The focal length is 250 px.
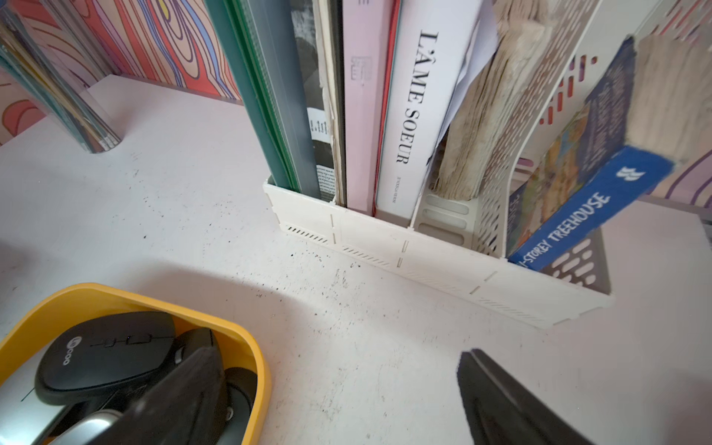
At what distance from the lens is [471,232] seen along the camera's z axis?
331mm

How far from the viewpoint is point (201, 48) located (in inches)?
19.59

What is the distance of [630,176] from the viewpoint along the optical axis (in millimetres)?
129

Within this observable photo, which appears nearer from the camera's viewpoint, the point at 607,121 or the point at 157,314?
the point at 607,121

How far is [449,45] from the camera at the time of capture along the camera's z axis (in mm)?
146

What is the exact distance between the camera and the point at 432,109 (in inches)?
7.09

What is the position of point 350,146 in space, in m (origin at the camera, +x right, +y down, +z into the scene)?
(0.004, -0.056, 0.198)

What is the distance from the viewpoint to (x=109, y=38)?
56.4cm

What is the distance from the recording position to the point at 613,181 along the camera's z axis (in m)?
0.135

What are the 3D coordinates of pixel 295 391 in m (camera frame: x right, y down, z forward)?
(-0.049, 0.157, 0.249)

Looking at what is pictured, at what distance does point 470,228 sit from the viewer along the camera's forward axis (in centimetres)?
33.4

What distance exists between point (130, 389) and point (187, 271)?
0.133 meters

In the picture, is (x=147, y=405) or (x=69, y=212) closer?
(x=147, y=405)

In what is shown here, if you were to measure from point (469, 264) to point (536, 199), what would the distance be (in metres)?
0.077

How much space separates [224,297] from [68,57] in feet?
2.282

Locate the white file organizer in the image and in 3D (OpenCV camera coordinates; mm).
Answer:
(385, 239), at (44, 17, 267)

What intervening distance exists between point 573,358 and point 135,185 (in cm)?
61.7

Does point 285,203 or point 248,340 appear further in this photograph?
point 285,203
